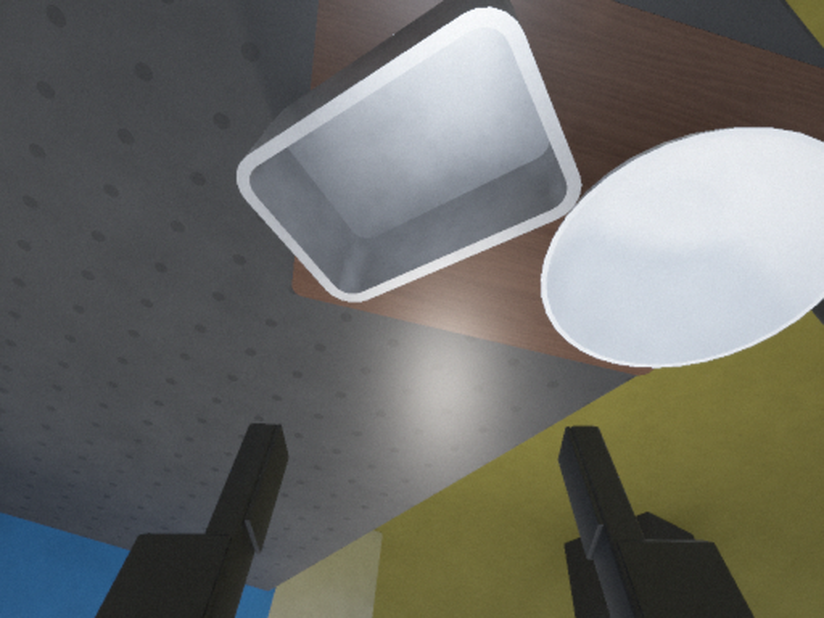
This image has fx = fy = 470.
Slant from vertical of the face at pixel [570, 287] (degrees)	38
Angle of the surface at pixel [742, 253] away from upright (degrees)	51
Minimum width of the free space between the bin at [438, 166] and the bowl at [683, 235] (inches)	0.4
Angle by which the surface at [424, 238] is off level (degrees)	90
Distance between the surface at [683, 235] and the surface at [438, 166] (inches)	6.3
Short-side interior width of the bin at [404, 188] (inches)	3.4
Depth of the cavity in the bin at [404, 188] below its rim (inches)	2.3
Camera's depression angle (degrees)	48
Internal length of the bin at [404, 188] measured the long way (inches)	5.3
